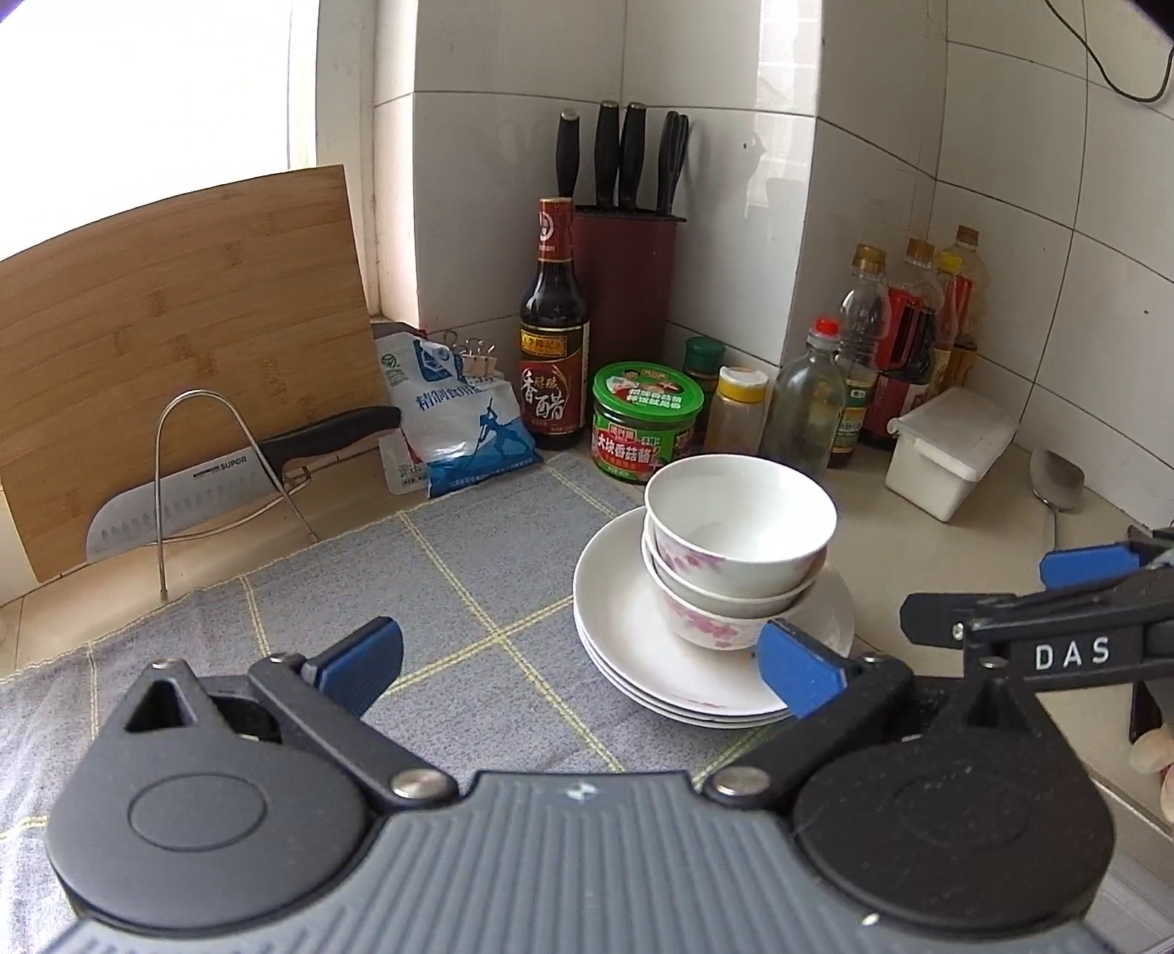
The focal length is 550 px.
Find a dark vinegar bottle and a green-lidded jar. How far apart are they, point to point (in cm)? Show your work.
Dark vinegar bottle: at (555, 352), depth: about 48.6 cm
Green-lidded jar: at (645, 423), depth: about 46.7 cm
Difference in the image plane: about 10.4 cm
Depth difference = 48.6 - 46.7 = 1.9 cm
Straight-line distance = sqrt(difference in the image plane^2 + depth difference^2) = sqrt(10.4^2 + 1.9^2) = 10.6 cm
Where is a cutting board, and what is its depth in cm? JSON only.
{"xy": [184, 315], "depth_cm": 32.3}
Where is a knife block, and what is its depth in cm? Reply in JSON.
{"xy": [628, 279], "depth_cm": 50.7}
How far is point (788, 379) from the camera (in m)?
0.44
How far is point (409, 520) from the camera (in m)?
0.44
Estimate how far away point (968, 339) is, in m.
0.60
